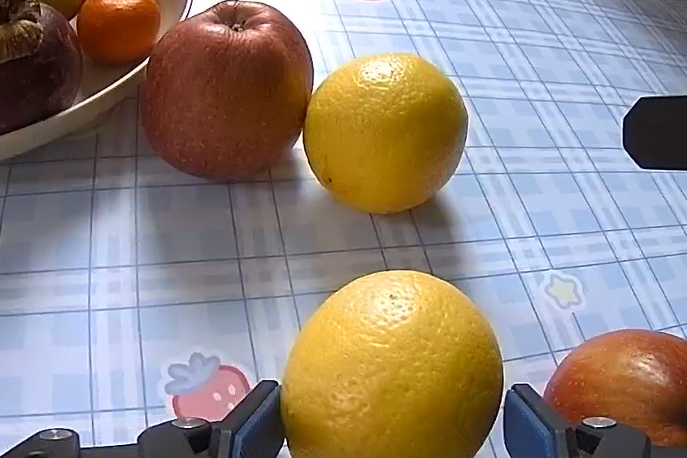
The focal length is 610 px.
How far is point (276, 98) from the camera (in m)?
0.187
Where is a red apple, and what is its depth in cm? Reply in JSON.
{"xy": [230, 76], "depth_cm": 17.6}
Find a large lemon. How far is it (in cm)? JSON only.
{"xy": [384, 119], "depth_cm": 18.4}
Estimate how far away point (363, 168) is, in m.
0.191
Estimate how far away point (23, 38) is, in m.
0.157
